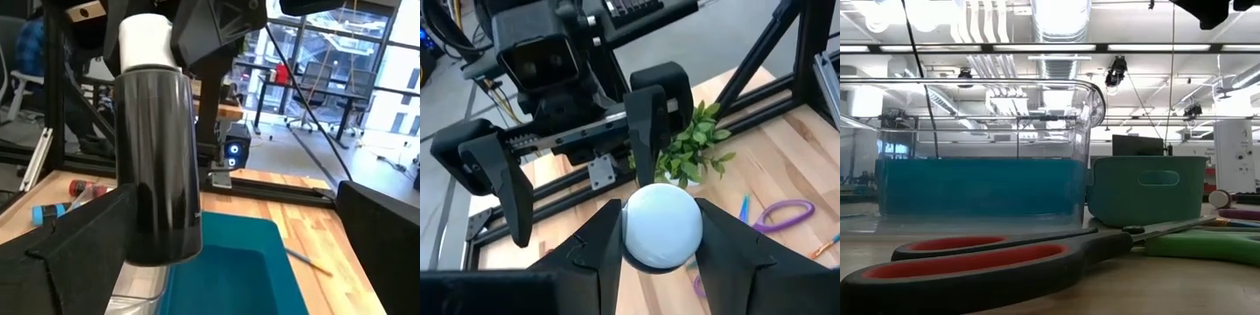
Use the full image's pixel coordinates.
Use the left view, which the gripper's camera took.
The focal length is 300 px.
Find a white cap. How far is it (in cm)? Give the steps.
Pixel: (147, 40)
Endpoints: (119, 44), (169, 39)
Apparent size = √((169 - 119)² + (44 - 39)²) = 50 px
True size ≈ 2.1 cm
Distance = focal length × true size / apparent size = 300 × 2.1 / 50 = 12.6 cm
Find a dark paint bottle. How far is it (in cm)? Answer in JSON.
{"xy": [159, 159], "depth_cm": 10.5}
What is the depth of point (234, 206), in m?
0.712
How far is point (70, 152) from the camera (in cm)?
78.4
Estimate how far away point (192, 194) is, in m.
0.111
